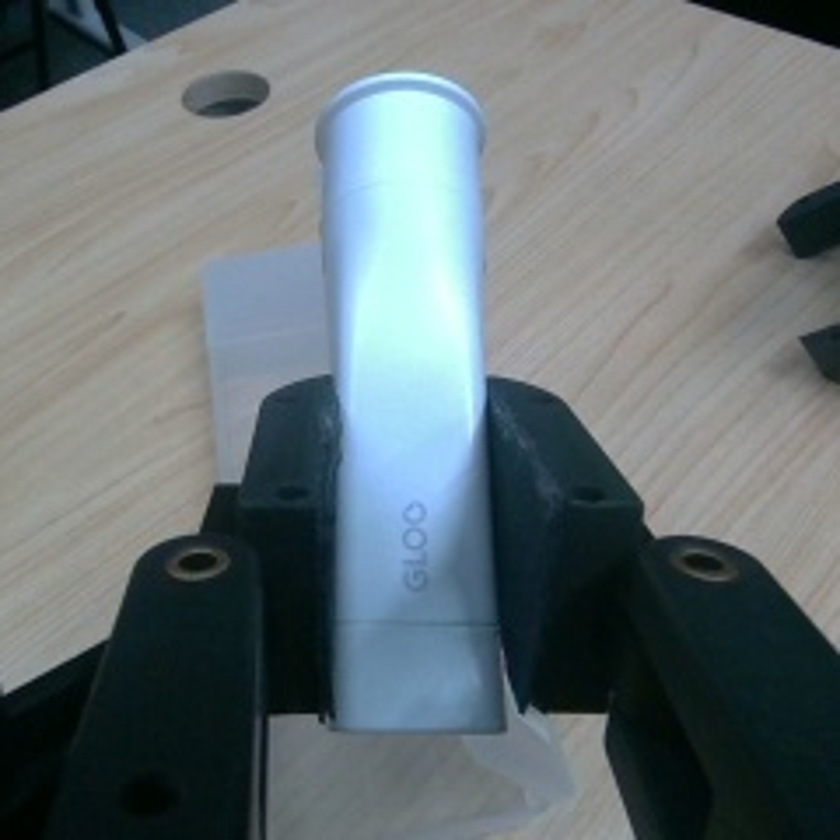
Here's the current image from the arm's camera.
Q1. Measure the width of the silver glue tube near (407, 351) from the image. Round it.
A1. 2 cm.

